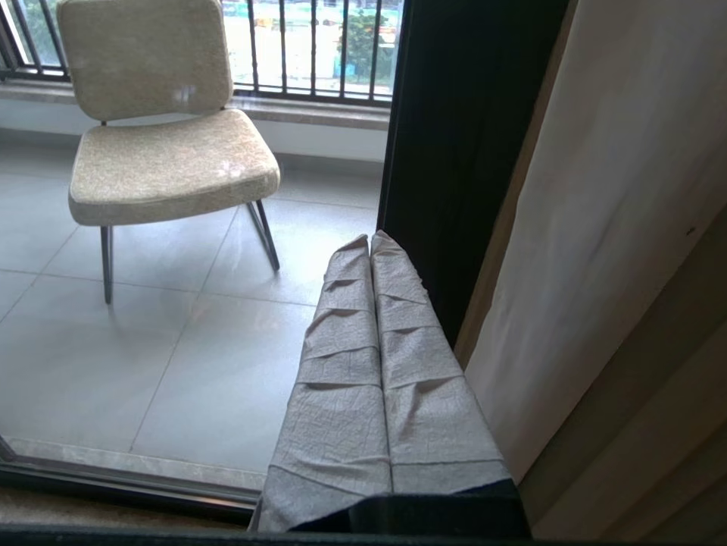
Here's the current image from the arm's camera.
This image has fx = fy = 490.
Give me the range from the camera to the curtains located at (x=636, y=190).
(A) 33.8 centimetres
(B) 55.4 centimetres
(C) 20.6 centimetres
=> (C) 20.6 centimetres
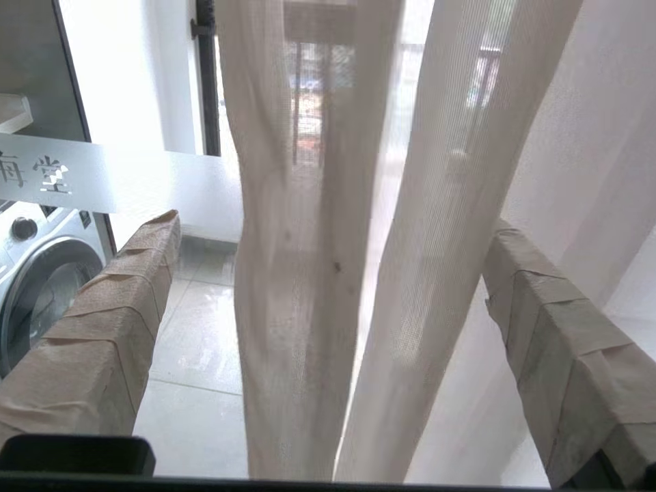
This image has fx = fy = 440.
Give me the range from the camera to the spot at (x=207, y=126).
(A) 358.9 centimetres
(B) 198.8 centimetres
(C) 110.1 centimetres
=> (B) 198.8 centimetres
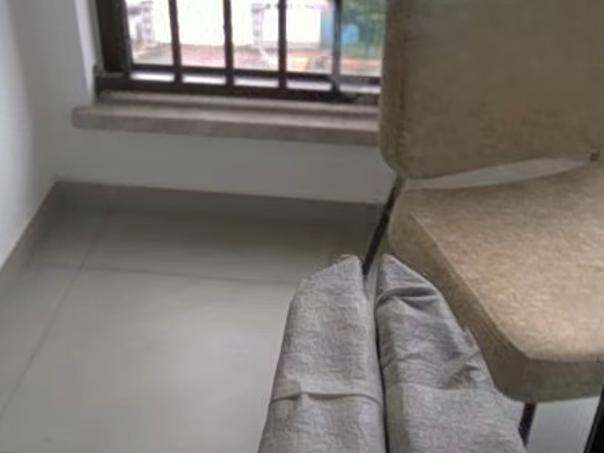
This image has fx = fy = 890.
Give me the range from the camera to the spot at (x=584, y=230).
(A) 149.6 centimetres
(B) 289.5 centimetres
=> (A) 149.6 centimetres
